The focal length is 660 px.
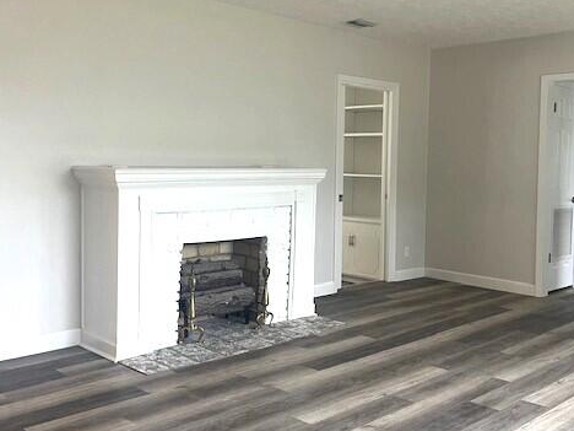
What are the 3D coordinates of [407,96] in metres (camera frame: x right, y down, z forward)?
(1.24, -1.22, 6.68)

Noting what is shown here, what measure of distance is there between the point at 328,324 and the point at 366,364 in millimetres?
924

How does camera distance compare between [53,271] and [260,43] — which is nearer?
[53,271]

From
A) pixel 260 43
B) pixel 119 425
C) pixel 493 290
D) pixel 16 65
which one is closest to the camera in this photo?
pixel 119 425

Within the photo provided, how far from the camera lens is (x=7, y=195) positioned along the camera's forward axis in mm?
4062

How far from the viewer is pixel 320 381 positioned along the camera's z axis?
12.3 ft

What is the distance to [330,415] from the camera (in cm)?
327

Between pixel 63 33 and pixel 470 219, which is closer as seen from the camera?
pixel 63 33

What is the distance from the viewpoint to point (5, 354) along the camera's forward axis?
4.13m

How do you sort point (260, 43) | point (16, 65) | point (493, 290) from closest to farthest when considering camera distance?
point (16, 65)
point (260, 43)
point (493, 290)

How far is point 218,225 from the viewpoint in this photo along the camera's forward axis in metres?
4.53

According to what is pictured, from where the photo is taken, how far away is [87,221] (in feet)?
14.1

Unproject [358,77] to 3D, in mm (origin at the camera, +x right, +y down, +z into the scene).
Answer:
(678, -1298, 6151)

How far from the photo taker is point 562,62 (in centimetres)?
582

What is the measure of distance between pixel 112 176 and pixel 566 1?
3.43 m

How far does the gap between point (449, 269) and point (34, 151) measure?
14.2ft

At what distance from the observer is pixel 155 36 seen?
4.66m

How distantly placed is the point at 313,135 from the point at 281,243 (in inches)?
51.4

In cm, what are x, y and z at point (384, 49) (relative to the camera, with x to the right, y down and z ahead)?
(96, -163, 637)

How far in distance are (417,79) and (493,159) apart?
1154 millimetres

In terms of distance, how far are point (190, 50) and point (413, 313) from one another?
272cm

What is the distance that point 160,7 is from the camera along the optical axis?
4.67 metres

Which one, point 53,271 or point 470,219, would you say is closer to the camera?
point 53,271
